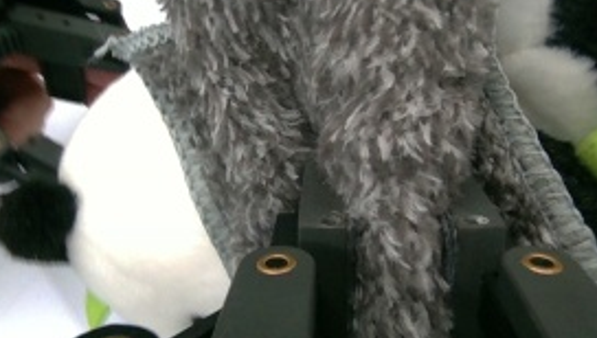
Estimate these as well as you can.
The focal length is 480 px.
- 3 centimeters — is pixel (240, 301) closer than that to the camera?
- No.
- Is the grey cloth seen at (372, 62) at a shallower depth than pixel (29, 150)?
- Yes.
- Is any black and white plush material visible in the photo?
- Yes, it is.
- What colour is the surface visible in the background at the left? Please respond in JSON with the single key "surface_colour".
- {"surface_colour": "white"}
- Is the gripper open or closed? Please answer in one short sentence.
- The gripper appears partly closed, with fuzzy grey fabric between its jaws.
